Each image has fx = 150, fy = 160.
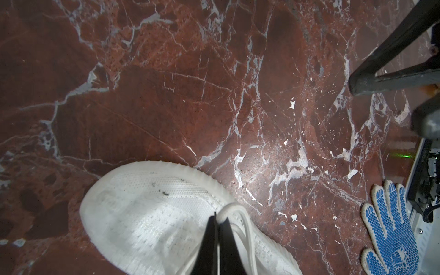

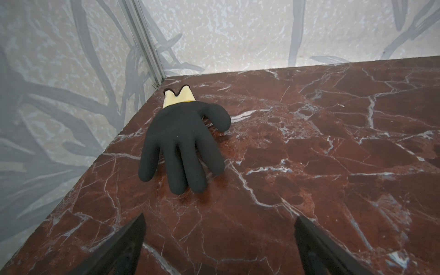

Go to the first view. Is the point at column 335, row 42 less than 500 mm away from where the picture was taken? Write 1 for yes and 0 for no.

1

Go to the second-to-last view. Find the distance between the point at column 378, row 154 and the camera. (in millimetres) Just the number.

280

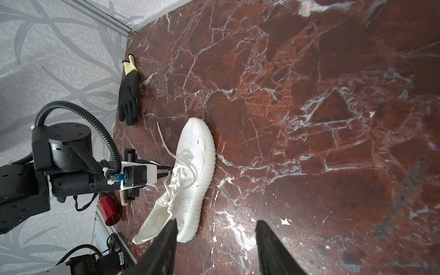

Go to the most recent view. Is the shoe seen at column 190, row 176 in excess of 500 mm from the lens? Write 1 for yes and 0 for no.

0

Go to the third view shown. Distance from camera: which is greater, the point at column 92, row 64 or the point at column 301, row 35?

point at column 92, row 64

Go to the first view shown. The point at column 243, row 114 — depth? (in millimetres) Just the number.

185

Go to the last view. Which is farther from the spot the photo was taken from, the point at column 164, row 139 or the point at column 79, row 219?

point at column 79, row 219

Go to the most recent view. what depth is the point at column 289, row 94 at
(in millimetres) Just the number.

233

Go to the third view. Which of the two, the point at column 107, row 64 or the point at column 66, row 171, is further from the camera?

point at column 107, row 64

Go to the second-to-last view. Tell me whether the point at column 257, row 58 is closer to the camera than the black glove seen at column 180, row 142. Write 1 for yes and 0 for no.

0

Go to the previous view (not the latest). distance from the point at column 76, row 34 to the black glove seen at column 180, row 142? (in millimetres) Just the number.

291

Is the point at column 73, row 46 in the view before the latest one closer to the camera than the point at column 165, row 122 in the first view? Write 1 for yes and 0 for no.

0

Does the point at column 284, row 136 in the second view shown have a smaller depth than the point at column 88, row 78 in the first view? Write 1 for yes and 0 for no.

0

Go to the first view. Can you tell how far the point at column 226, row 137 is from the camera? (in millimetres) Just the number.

176

